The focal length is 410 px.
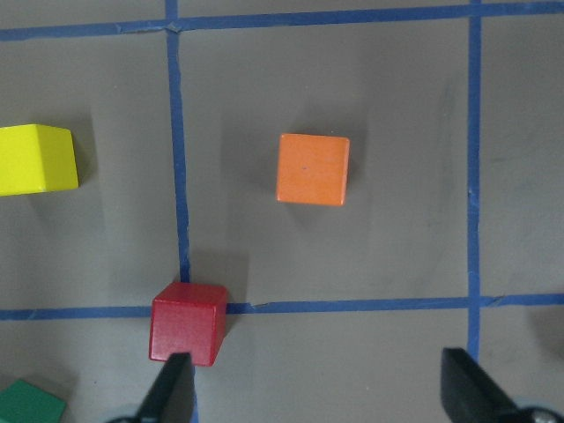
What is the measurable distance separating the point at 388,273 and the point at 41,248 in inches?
11.71

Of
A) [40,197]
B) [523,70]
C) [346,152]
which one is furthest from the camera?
[40,197]

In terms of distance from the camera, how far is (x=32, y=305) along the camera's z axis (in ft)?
1.18

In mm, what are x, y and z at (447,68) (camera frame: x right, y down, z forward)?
(131, -115, 327)

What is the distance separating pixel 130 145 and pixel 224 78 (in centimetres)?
9.5

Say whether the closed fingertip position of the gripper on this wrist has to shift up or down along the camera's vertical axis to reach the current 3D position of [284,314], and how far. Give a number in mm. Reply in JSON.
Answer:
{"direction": "down", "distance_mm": 31}

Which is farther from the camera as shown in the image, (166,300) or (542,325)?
(542,325)

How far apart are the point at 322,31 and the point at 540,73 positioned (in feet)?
0.58

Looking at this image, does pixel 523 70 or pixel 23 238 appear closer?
pixel 523 70

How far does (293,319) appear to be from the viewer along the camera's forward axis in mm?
353

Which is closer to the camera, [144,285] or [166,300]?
[166,300]

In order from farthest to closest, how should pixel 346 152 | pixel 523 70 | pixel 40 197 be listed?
pixel 40 197, pixel 523 70, pixel 346 152

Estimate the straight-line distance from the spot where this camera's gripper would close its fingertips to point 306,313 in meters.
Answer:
0.20

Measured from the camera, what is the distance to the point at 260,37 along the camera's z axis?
328mm

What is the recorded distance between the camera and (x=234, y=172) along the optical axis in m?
0.34

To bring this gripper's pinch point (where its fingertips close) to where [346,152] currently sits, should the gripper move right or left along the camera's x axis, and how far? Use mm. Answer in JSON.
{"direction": "right", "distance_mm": 33}

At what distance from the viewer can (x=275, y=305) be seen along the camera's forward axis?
1.157 ft

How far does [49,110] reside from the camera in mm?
339

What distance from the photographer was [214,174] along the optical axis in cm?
34.1

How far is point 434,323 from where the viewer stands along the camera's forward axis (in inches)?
13.79

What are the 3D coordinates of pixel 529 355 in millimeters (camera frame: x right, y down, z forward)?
(211, 124, 351)

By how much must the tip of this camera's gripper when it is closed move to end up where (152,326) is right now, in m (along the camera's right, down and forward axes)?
(-0.110, 0.028, 0.146)

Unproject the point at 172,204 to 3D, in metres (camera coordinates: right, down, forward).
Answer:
(-0.094, -0.006, 0.345)

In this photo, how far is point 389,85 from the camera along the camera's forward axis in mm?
330

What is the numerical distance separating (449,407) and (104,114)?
0.32 metres

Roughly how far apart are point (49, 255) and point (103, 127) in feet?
0.39

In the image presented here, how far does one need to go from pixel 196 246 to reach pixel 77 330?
13.1 cm
